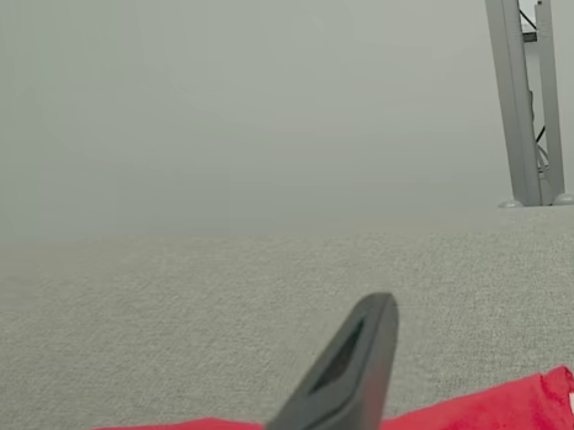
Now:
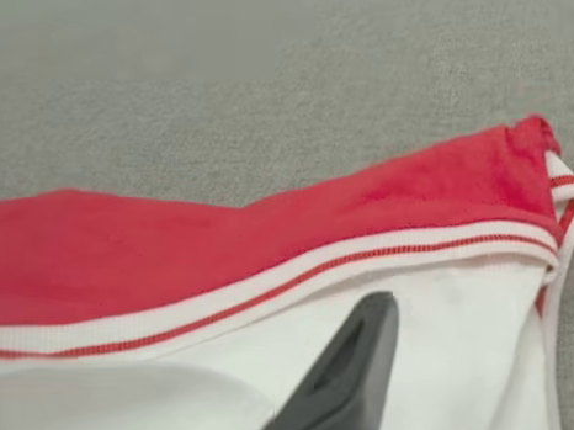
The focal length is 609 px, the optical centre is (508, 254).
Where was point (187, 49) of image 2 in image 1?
[278, 284]
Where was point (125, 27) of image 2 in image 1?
[221, 259]
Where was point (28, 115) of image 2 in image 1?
[151, 339]
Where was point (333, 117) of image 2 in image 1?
[402, 352]
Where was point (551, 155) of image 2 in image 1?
out of view
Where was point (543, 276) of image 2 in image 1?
out of view
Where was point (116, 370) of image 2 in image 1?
out of view
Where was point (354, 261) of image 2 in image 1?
out of view
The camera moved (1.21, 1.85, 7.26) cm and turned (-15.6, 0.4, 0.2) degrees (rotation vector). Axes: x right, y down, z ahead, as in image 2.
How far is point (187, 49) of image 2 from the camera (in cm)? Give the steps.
In image 1: (278, 284)
Lens distortion: small
Corrected for the turn = (278, 284) rotated by (15.6, -0.4, -0.2) degrees = (267, 117)
Disparity in x = 267 - 187 = 80 px
Pixels from centre = 267 - 508 = -241 px
Depth = (focal length * move right - pixels from centre * move ahead) / disparity = (609 * 1.21 - (-241) * 7.26) / 80 = (736.89 - (-1749.66)) / 80 = 2486.55 / 80 = 31.1 cm
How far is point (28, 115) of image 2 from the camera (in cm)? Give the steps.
In image 1: (151, 339)
Lens distortion: too large to triangulate
Depth by eye ~ 27.5 cm
